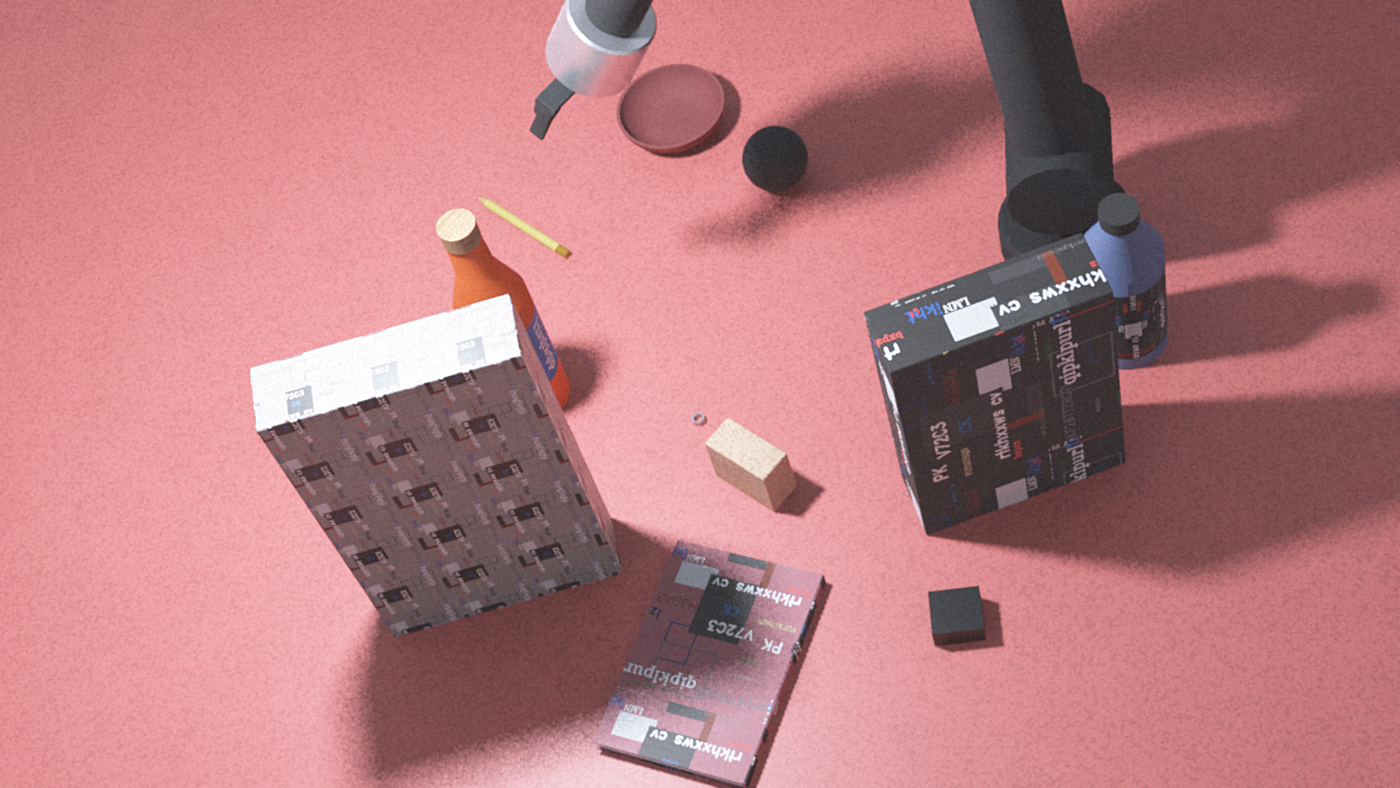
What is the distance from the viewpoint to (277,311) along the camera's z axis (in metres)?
1.935

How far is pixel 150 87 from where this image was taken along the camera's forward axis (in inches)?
83.52

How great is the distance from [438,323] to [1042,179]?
486 millimetres

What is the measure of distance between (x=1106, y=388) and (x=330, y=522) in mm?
567

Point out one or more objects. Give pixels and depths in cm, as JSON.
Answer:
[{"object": "box", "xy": [439, 465], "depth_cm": 155.3}, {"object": "block", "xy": [956, 616], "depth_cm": 162.0}]

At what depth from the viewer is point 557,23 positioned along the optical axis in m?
1.613

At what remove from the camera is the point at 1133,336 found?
5.552 ft

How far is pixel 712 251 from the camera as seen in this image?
1.876 metres

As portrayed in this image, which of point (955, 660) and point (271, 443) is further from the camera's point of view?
point (955, 660)

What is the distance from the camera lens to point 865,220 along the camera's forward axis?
186.3 cm

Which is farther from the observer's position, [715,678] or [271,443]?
[715,678]

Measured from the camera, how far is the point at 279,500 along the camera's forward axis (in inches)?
71.73

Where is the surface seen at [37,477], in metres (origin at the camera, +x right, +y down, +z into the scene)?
(-0.566, 0.071, 1.885)

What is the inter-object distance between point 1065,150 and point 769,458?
324mm

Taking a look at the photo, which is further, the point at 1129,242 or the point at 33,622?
the point at 33,622

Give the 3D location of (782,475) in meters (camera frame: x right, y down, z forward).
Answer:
(0.064, 0.063, 1.703)

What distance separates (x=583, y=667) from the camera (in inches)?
66.13

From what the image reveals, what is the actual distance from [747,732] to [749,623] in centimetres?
8.9
